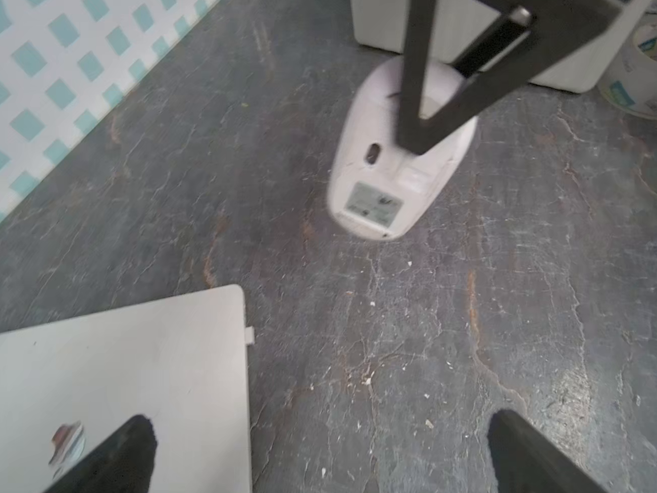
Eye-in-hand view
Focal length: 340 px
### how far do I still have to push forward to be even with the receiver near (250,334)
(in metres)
0.181 metres.

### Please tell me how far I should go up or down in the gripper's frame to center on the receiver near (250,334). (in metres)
Down: 0.123 metres.

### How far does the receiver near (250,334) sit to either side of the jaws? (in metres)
Left: 0.064 metres.

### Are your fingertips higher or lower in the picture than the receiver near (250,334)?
Lower.

